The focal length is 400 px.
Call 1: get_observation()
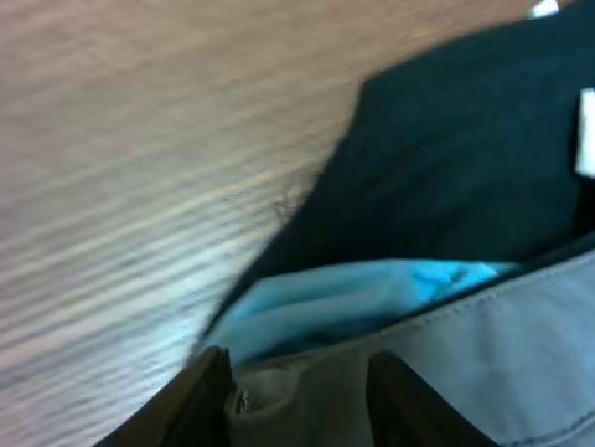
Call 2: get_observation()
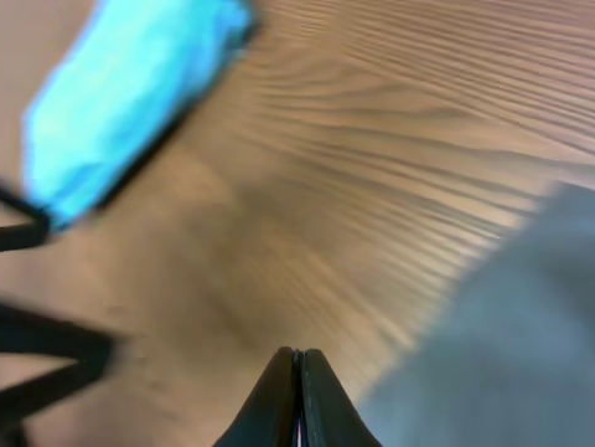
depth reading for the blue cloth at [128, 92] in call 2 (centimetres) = 38.7
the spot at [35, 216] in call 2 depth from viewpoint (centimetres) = 18.6
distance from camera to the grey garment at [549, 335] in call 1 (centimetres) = 11.9
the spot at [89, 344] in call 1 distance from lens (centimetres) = 13.1
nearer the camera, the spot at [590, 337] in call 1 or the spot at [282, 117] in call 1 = spot at [590, 337] in call 1
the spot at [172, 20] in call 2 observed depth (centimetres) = 36.2
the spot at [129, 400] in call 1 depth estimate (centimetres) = 12.9
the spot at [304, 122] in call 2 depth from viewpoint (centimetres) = 29.2
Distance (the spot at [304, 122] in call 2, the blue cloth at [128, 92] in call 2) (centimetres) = 20.1
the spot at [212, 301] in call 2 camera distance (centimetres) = 31.1
